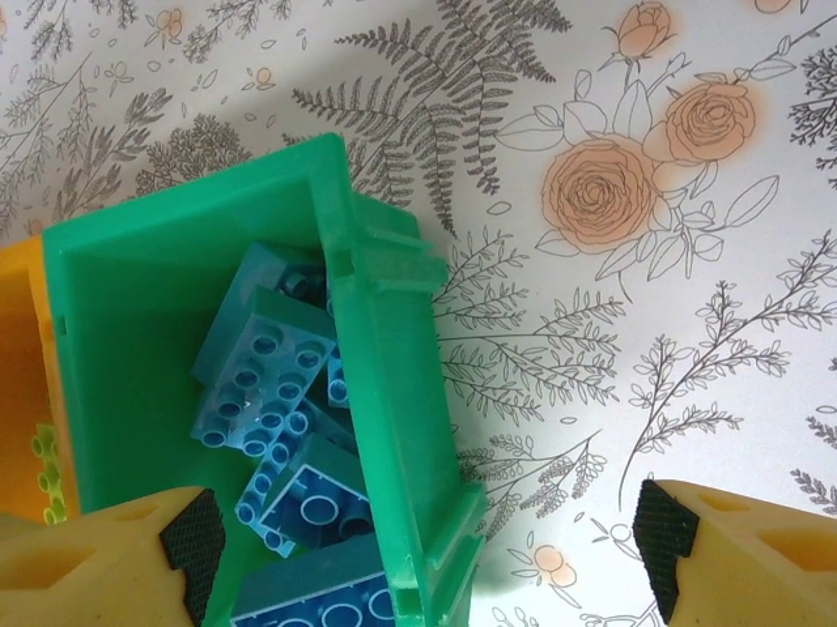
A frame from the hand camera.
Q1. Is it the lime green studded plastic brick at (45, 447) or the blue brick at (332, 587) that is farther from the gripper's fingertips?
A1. The lime green studded plastic brick

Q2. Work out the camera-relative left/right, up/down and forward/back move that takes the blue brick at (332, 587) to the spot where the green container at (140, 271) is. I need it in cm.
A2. Left: 7.9 cm, up: 10.1 cm, forward: 3.5 cm

